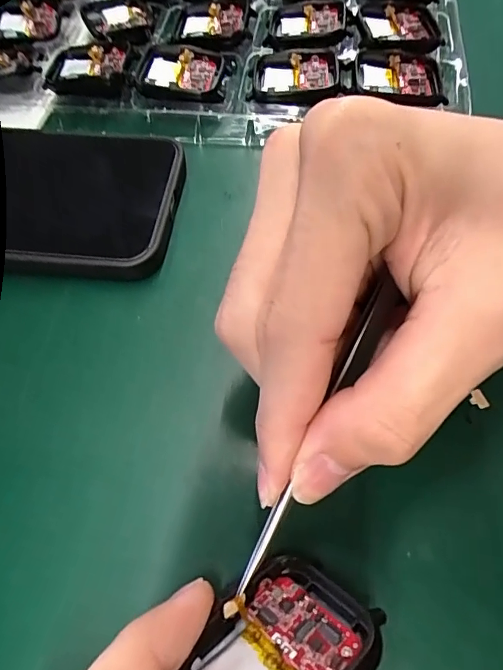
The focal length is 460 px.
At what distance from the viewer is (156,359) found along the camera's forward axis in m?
0.174

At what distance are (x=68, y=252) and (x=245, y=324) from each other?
3.89 inches

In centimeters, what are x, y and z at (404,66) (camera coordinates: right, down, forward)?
(7.8, -13.7, 23.4)

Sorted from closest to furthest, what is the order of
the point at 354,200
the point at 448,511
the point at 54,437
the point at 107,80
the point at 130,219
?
the point at 354,200 → the point at 448,511 → the point at 54,437 → the point at 130,219 → the point at 107,80

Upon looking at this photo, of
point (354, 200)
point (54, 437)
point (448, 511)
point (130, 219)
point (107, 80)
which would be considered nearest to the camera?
point (354, 200)

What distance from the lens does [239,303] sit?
121 mm

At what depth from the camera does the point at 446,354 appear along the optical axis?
106 mm

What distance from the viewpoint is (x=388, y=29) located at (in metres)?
0.256

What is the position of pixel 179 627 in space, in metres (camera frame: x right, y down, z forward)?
(-0.016, 0.067, 0.105)

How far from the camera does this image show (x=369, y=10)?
263mm

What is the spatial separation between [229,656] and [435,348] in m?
0.088

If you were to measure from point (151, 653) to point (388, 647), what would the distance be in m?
0.063

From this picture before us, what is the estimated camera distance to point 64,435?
0.163 m

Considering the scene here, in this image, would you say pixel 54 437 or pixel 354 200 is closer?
pixel 354 200

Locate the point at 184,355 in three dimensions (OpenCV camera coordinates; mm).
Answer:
(-26, 8, 175)

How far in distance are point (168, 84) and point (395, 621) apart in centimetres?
24.7

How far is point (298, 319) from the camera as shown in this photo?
10.6 cm

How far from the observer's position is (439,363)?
0.106 metres

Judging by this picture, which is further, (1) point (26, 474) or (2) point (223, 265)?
(2) point (223, 265)

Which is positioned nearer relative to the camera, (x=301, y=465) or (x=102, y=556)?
(x=301, y=465)

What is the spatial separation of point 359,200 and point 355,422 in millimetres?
51

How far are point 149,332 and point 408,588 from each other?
120 millimetres

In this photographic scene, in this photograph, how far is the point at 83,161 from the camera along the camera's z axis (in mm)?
210
